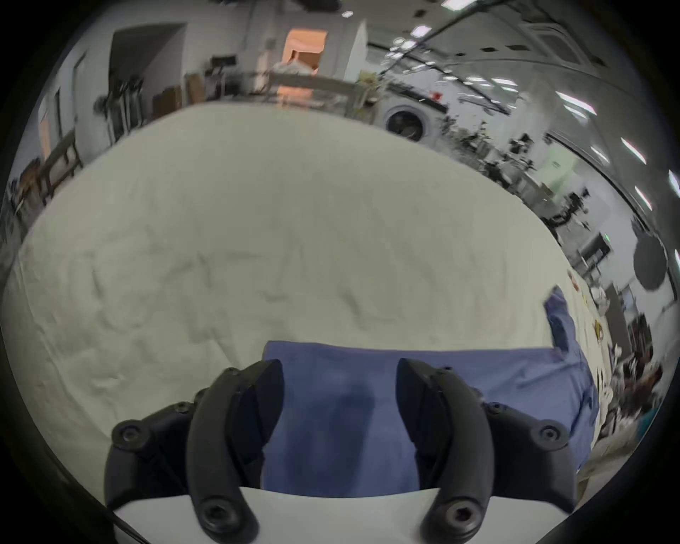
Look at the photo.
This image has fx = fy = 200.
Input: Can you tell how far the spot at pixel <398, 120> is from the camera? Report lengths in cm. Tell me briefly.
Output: In camera coordinates, the spot at pixel <398, 120> has a depth of 143.9 centimeters.
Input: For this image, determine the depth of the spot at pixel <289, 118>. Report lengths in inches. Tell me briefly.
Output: From the lens, the spot at pixel <289, 118> is about 18.7 inches away.
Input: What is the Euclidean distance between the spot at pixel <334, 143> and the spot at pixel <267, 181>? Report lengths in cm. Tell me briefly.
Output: The spot at pixel <334, 143> and the spot at pixel <267, 181> are 24.5 centimeters apart.
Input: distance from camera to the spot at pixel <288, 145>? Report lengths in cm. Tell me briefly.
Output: The range from the camera to the spot at pixel <288, 145> is 33.5 centimeters.
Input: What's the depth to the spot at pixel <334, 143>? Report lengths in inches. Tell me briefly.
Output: The depth of the spot at pixel <334, 143> is 15.7 inches.
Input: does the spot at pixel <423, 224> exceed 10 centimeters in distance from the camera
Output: Yes
